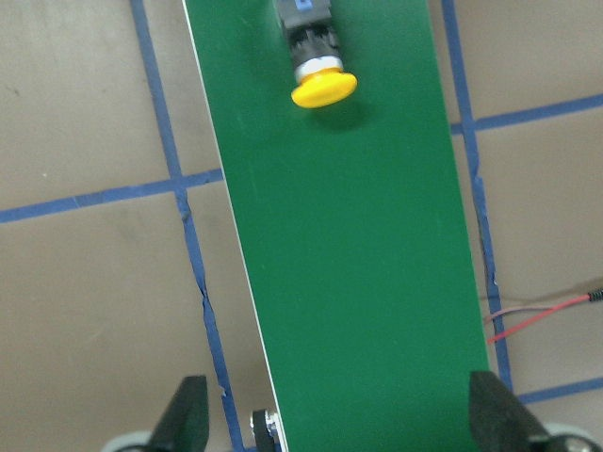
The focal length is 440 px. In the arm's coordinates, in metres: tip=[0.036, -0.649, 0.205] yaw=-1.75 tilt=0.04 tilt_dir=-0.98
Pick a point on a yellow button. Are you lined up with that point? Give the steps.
Yellow button: pixel (323, 88)
Going straight down, the gripper lands at: (317, 300)
Error right in the image ≈ 0.003 m
Error up in the image ≈ 0.130 m
Image right, in the arm's axes = (cos(yaw), sin(yaw)) = (cos(-1.75), sin(-1.75)) = (-0.178, -0.984)
Image up, in the arm's axes = (-sin(yaw), cos(yaw)) = (0.984, -0.178)
Move = error right · image right + error up · image up = 0.003 · (-0.178, -0.984) + 0.130 · (0.984, -0.178) = (0.127, -0.026) m
Target = tip + move = (0.036, -0.649) + (0.127, -0.026) = (0.163, -0.675) m
Distance to move = √(0.127² + (-0.026)²) = 0.130 m
Lined up (within 0.02 m)? 0.130 ≥ 0.02, so no
